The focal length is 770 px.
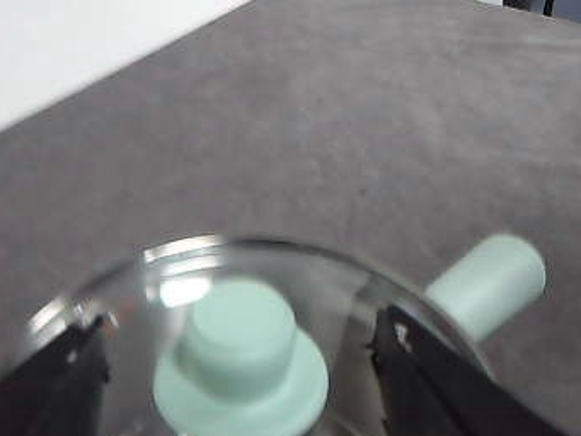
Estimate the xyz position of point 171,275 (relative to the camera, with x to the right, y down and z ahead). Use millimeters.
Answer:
(-45, 21, 291)

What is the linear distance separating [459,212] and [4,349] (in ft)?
1.02

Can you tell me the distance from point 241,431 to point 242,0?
2.267ft

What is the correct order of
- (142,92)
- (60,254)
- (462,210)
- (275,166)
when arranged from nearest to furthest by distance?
1. (60,254)
2. (462,210)
3. (275,166)
4. (142,92)

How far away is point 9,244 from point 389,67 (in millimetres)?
381

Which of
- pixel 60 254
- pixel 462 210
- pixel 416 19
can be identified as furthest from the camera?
pixel 416 19

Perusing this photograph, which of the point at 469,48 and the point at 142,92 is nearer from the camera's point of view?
the point at 142,92

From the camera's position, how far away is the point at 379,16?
0.81m

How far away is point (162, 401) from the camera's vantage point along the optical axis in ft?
0.73

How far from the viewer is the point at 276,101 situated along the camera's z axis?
66.9 centimetres

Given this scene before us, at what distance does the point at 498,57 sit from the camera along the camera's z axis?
73.2 cm

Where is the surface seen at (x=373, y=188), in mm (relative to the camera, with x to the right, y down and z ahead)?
(61, -22, 571)

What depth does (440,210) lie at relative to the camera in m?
0.55

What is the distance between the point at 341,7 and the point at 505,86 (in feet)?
0.72

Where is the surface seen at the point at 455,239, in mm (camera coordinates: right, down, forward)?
(110, 14, 527)

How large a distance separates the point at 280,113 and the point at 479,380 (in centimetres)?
56.6

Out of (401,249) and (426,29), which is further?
(426,29)

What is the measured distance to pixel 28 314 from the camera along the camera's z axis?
0.47 meters

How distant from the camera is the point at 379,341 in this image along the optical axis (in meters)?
0.12

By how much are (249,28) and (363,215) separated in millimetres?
324

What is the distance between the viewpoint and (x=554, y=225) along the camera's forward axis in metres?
0.54

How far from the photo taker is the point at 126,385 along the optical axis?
0.29 m

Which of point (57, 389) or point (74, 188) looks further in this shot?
point (74, 188)
